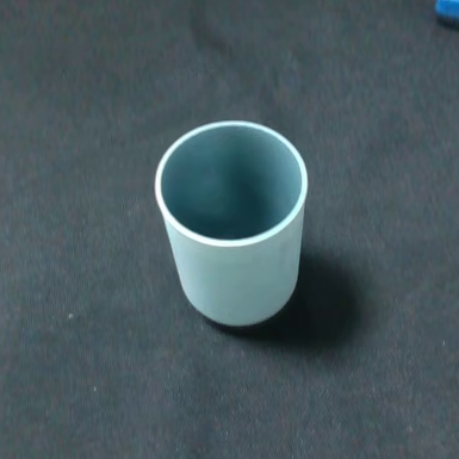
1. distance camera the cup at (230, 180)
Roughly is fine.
38 cm
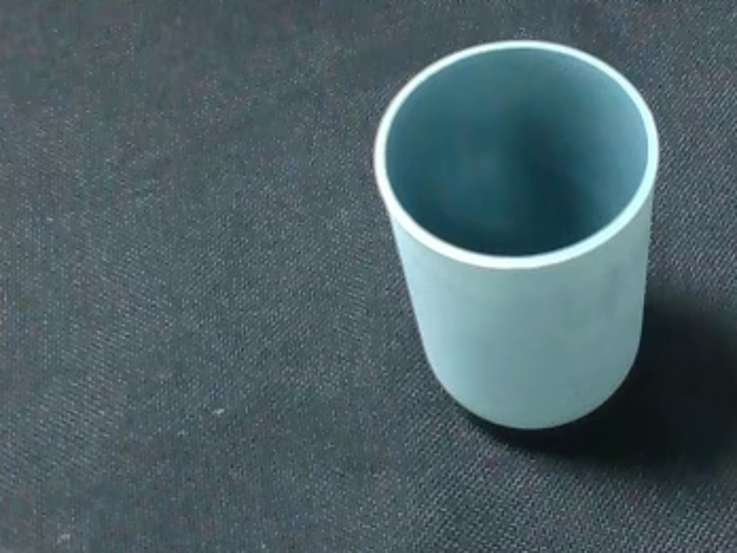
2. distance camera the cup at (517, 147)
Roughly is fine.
36 cm
